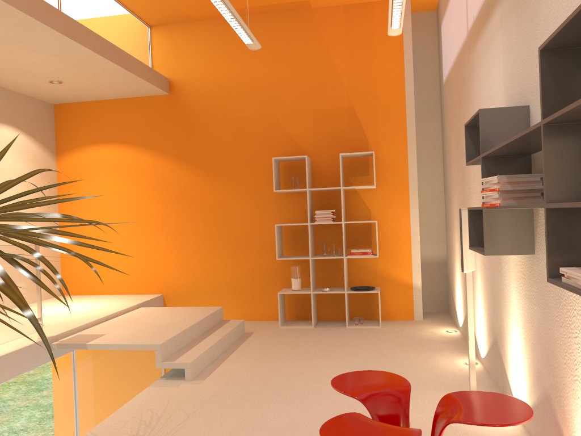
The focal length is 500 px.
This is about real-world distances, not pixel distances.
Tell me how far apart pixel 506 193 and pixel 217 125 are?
183 inches

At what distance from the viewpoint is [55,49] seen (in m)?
4.70

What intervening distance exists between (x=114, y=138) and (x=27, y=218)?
4.88 metres

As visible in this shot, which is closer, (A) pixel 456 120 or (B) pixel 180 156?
(A) pixel 456 120

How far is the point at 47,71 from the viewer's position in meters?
5.37

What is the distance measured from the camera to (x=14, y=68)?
5.21m

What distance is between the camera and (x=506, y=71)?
10.1 ft

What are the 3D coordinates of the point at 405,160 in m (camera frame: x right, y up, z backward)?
(1.38, 0.68, -6.02)

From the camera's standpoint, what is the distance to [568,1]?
2.08m

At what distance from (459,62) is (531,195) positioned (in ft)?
9.26

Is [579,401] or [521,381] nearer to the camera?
[579,401]

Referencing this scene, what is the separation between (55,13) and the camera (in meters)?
4.25

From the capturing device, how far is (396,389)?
2475mm

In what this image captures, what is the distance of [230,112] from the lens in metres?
6.39

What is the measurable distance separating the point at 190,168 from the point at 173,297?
1.69 metres

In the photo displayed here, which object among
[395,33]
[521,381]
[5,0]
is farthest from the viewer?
[395,33]

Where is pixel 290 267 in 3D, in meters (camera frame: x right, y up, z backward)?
(0.00, -0.61, -6.28)

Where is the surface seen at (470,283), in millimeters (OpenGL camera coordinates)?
(1254, -456, -3502)

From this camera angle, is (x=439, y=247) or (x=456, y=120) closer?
(x=456, y=120)

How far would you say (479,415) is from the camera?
2.10m

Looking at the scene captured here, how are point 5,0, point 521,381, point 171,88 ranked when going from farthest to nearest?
1. point 171,88
2. point 5,0
3. point 521,381

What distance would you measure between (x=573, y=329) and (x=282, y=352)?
122 inches

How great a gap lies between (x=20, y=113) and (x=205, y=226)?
264 cm
